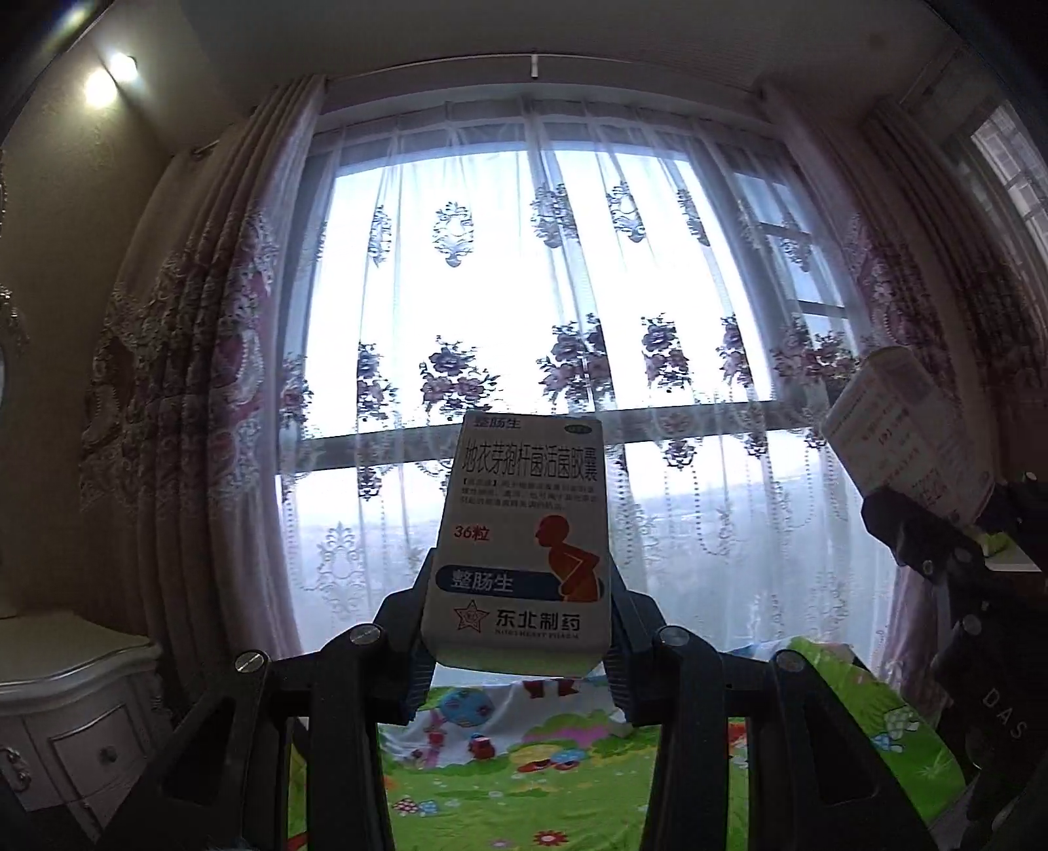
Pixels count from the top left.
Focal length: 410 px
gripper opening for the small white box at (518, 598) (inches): 1.5
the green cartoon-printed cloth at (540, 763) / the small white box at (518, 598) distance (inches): 24.1
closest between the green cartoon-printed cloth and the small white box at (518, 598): small white box
